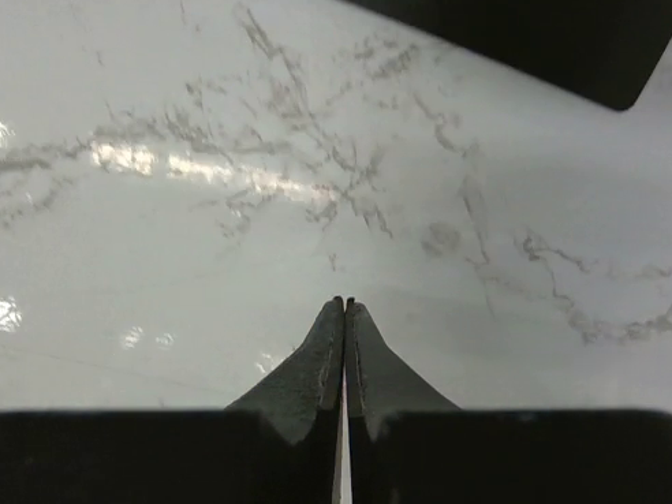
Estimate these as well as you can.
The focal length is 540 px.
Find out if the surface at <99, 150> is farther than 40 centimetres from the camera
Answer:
no
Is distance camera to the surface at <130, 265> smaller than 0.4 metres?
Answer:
yes
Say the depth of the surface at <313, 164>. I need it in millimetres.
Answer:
approximately 177 millimetres
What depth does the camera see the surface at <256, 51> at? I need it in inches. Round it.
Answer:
approximately 7 inches
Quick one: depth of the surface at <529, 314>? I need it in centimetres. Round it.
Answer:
approximately 19 centimetres
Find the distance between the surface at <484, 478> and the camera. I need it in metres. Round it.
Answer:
approximately 0.03 metres
